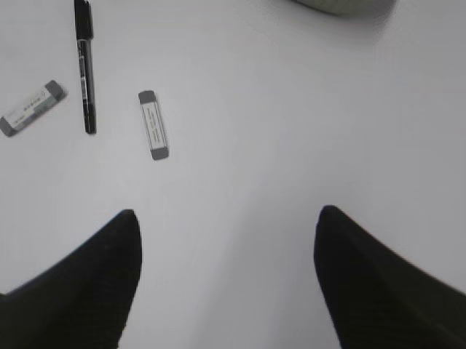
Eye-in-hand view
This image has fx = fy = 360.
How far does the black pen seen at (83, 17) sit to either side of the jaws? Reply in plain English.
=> To be in line with the black pen seen at (83, 17), the fingertips should slide 13.7 cm left.
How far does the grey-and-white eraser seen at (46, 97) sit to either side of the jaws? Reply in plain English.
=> To be in line with the grey-and-white eraser seen at (46, 97), the fingertips should slide 16.3 cm left.
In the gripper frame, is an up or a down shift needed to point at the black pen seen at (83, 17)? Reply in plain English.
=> For pointing at the black pen seen at (83, 17), the required vertical shift in the end effector's frame is up.
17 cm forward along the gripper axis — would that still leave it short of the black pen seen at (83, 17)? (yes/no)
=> yes
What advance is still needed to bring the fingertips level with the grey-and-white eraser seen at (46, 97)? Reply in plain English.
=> For the fingertips to be even with the grey-and-white eraser seen at (46, 97), the arm must advance 22.7 cm.
